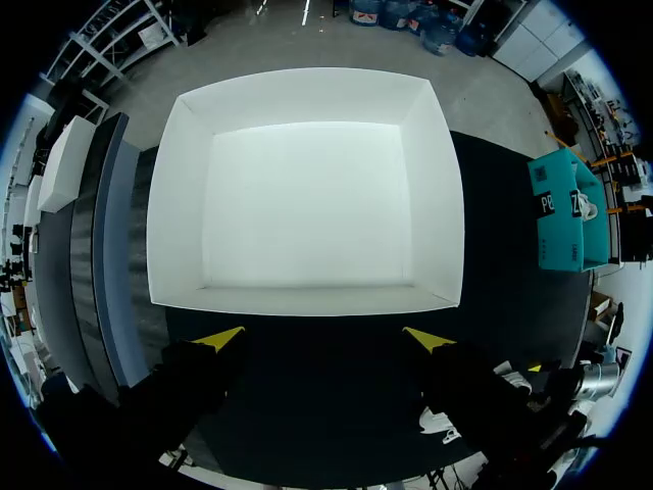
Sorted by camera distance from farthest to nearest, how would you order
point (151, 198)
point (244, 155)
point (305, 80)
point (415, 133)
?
point (244, 155)
point (415, 133)
point (305, 80)
point (151, 198)

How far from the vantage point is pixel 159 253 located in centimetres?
22.5

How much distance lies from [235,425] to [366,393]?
0.32 m

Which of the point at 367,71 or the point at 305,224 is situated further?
the point at 305,224

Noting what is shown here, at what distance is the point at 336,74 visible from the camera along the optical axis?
22.2cm

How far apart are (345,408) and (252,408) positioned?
0.640 feet

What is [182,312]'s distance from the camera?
1.136 ft

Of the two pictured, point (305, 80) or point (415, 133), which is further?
point (415, 133)

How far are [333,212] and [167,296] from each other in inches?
11.21

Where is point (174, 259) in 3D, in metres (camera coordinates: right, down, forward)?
(-0.219, 0.014, 0.261)

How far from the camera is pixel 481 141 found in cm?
35.3

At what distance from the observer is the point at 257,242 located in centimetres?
34.7

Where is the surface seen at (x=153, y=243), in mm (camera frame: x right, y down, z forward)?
(-219, -9, 212)

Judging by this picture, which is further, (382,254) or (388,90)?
(382,254)

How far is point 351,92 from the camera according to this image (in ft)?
0.86

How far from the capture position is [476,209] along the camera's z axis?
0.35 meters

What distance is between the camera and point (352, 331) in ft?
1.14

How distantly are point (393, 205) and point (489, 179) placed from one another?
10.11 inches

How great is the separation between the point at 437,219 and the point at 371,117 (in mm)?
220

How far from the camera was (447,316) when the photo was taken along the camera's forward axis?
350mm

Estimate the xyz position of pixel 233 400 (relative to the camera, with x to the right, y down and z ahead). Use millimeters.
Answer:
(-196, 321, 347)

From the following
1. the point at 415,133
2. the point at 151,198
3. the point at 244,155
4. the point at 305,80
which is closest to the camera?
the point at 151,198

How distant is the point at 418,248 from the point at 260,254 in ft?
0.85
